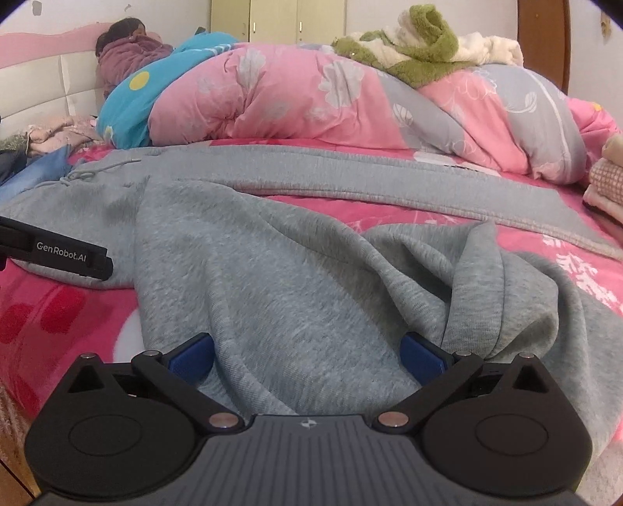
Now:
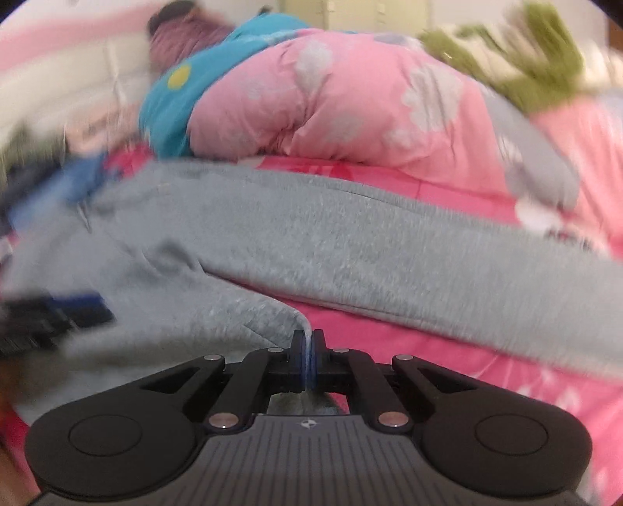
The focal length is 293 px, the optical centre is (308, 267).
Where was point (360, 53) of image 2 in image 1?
[287, 55]
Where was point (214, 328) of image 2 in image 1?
[213, 185]
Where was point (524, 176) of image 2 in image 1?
[418, 132]
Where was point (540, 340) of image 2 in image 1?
[436, 202]
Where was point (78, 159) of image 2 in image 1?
[41, 155]
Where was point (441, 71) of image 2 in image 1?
[347, 64]
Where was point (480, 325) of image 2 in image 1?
[387, 194]
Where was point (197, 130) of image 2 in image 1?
[158, 120]
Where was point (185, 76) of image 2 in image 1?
[145, 80]
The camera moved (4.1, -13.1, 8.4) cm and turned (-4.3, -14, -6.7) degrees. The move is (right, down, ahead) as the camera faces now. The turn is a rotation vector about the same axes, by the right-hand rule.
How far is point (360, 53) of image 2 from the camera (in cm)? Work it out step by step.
Same point in image 1: (287, 55)
Lens distortion: too large to triangulate
Depth ≈ 33.9 cm
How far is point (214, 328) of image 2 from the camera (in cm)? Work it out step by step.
Same point in image 1: (213, 185)
Lens distortion: too large to triangulate
Depth ≈ 16.2 cm
